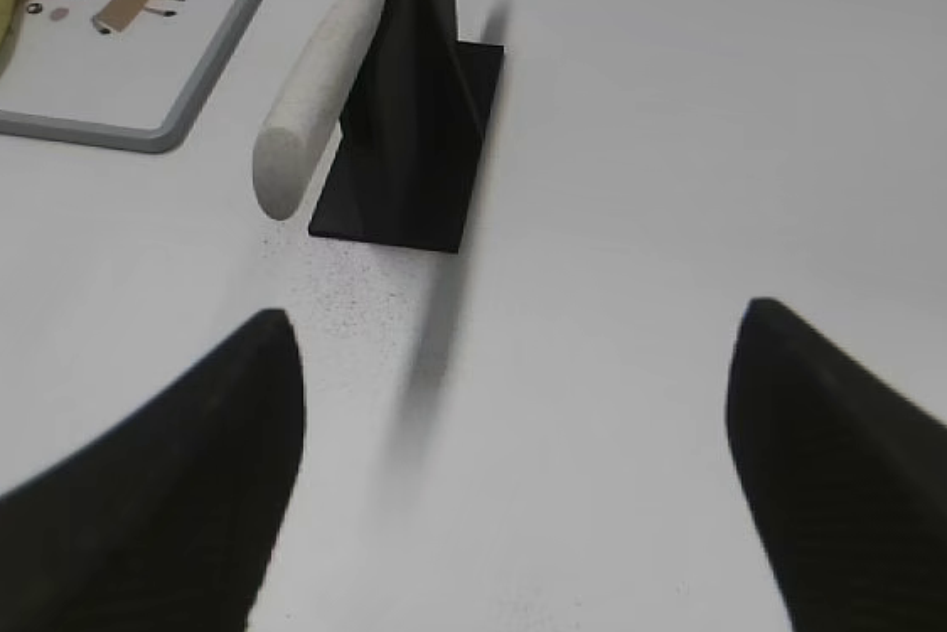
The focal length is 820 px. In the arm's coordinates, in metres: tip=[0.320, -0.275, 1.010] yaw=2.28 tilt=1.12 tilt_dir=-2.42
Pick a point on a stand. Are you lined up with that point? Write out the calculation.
Stand: pixel (418, 98)
Spot straight below the gripper: below the picture
Error right in the picture ≈ -0.051 m
Error up in the picture ≈ 0.248 m
Picture right, in the arm's axes = (cos(yaw), sin(yaw)) = (cos(2.28), sin(2.28)) = (-0.651, 0.759)
Picture up, in the arm's axes = (-sin(yaw), cos(yaw)) = (-0.759, -0.651)
Move = error right × picture right + error up × picture up = -0.051 × (-0.651, 0.759) + 0.248 × (-0.759, -0.651) = (-0.155, -0.200) m
Goal = tip + move = (0.320, -0.275) + (-0.155, -0.200) = (0.165, -0.475) m
Length of the move = √((-0.155)² + (-0.200)²) = 0.253 m
Lined up (within 0.02 m)? 0.253 ≥ 0.02, so no
